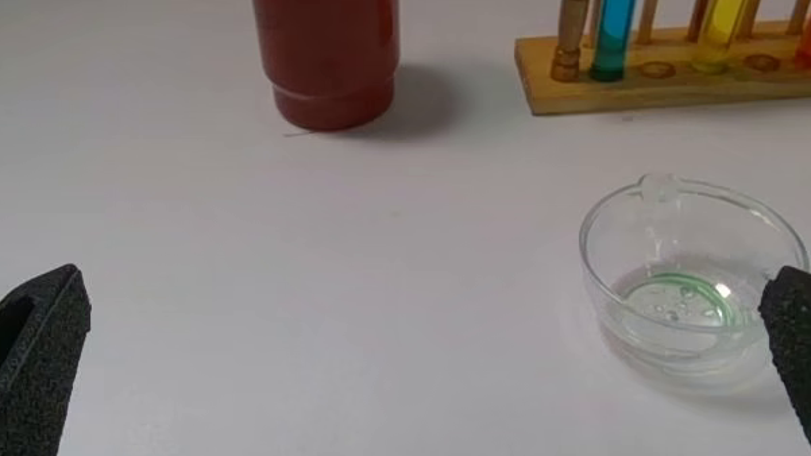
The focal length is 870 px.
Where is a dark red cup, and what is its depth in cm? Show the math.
Pixel: (321, 22)
Opposite edges: (255, 24), (400, 24)
Size in the image = 400 - 255 = 145 px
Real size ≈ 7.6 cm
Distance from the camera = focal length * real size / size in the image = 870 * 7.6 / 145 = 45.6 cm
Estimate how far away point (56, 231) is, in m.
0.444
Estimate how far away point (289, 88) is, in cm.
47.6
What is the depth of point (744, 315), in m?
0.371
